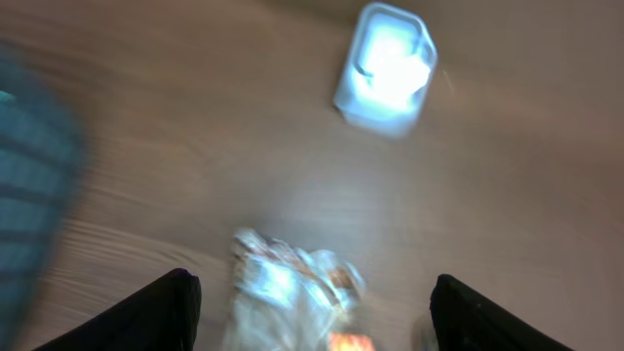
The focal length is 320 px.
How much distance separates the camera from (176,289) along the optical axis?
85 mm

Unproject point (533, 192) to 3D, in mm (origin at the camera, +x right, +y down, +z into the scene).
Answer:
(334, 24, 476)

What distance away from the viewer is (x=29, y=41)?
16.29 inches

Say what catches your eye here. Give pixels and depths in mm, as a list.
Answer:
- scanner (387, 62): 402 mm
- bag (293, 293): 346 mm

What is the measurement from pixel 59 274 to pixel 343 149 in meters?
0.375

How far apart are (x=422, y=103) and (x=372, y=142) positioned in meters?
0.106

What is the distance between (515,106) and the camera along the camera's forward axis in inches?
19.97

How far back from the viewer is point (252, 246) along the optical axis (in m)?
0.357

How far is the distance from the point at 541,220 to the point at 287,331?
402 mm

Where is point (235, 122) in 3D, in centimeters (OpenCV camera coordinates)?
(-10.6, -7.4, 43.1)

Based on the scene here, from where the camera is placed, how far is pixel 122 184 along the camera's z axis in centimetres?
39.0

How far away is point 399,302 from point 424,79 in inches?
11.43

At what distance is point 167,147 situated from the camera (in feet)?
1.342

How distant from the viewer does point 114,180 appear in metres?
0.390

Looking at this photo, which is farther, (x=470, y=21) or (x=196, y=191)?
(x=470, y=21)

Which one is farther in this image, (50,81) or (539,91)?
(539,91)

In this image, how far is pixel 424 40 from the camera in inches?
15.86
